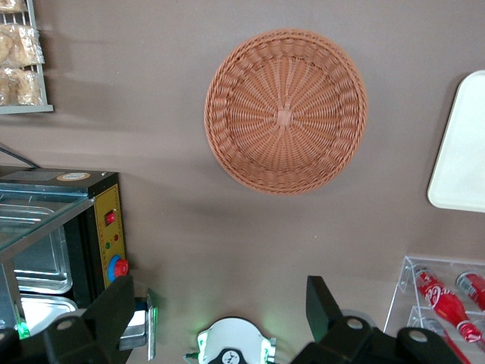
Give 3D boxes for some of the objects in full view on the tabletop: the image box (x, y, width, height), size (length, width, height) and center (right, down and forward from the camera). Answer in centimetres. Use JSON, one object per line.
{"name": "round wicker basket", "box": [205, 29, 162, 166], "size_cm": [28.3, 28.1, 5.4], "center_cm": [7.8, -12.5, 55.8]}

